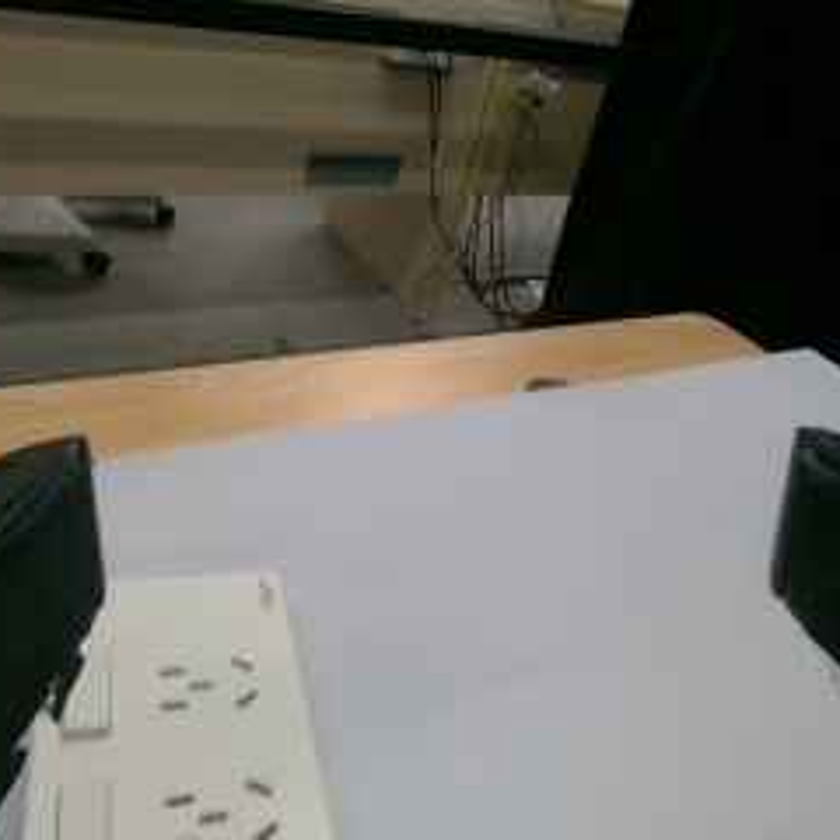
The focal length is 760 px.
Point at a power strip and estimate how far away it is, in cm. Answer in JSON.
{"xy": [173, 757], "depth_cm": 23.1}
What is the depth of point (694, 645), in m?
0.340
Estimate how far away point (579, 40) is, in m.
1.174
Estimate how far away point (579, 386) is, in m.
0.506
